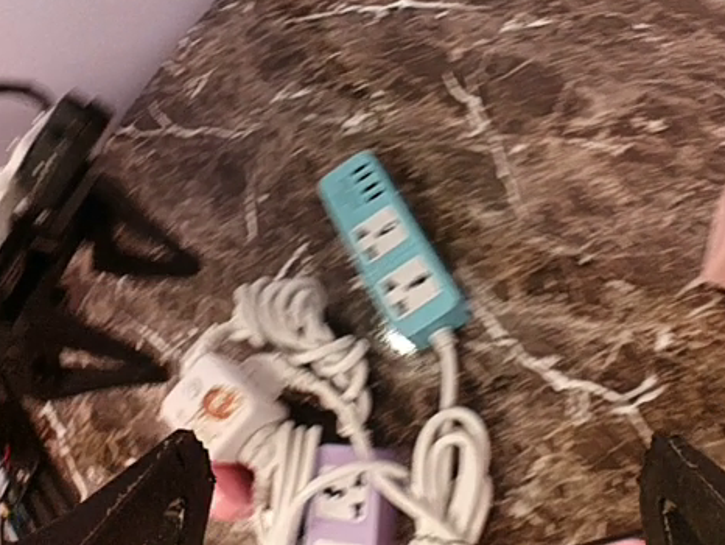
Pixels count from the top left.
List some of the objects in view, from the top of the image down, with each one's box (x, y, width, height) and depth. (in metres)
1. teal power strip: [319, 151, 151, 199]; 0.358 m
2. white power strip: [160, 353, 128, 109]; 0.305 m
3. pink plug: [210, 464, 44, 58]; 0.288 m

